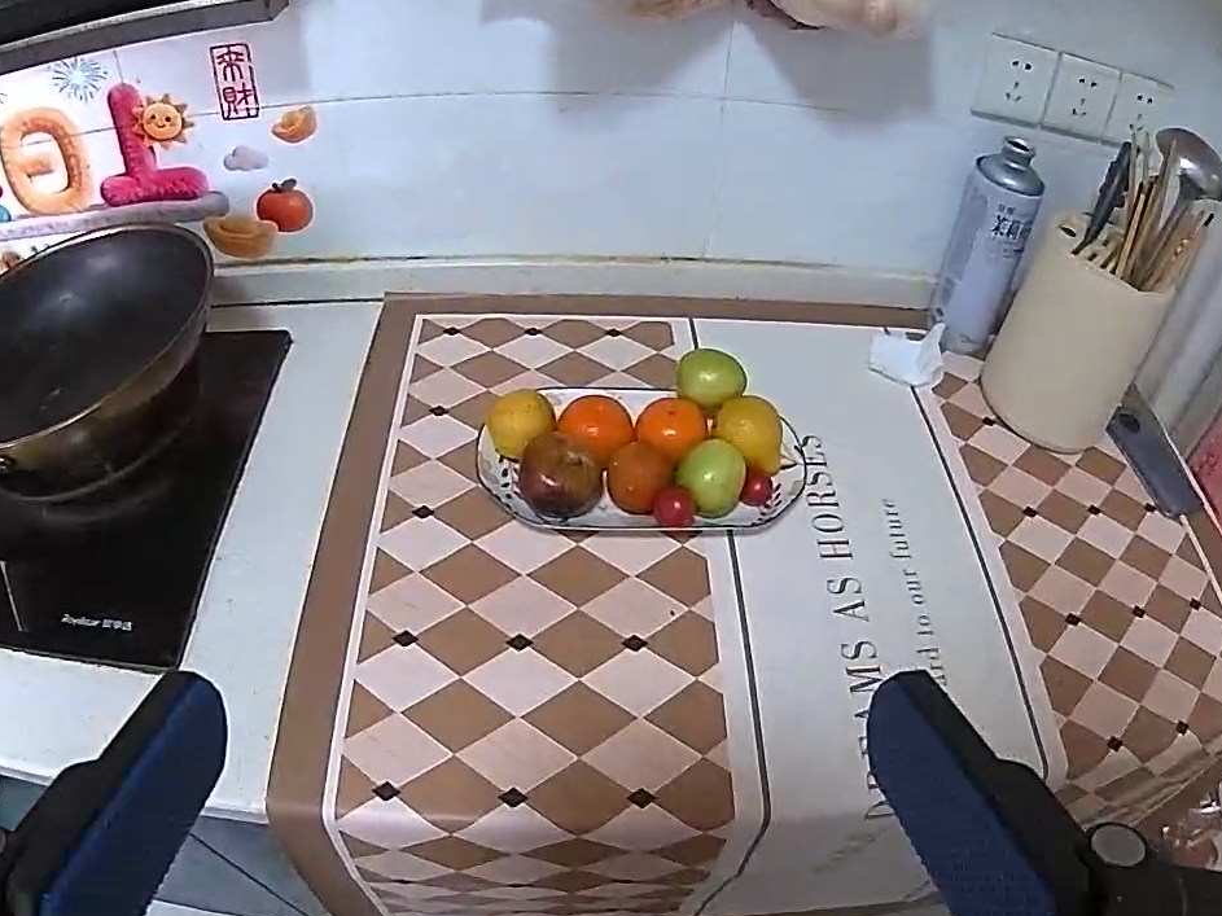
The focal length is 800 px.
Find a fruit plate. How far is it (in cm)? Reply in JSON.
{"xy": [765, 518], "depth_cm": 60.5}
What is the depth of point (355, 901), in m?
0.573
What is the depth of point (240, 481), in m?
0.666
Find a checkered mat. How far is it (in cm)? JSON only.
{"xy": [525, 693], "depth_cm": 53.1}
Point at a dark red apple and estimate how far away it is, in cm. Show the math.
Position in the image: (560, 469)
Endpoints: (527, 446), (590, 510)
Span in pixels = sqrt((590 - 527)**2 + (510 - 446)**2) = 90 px
True span ~ 6.8 cm
Depth = focal length * true span / span in pixels = 800 * 6.8 / 90 = 60.4 cm
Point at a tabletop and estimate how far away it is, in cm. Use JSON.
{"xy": [305, 499], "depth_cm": 65.3}
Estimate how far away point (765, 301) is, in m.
0.850
